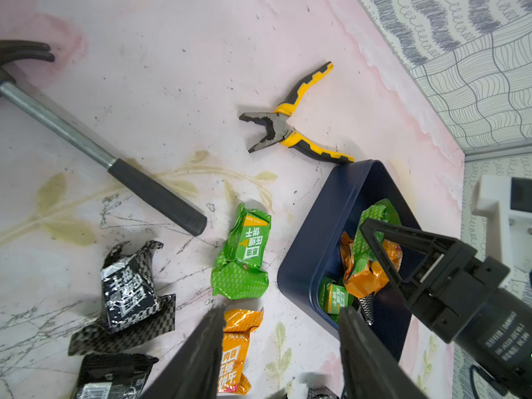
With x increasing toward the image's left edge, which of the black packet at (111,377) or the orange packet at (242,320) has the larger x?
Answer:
the black packet
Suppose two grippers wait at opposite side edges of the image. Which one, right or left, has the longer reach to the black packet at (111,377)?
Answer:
right
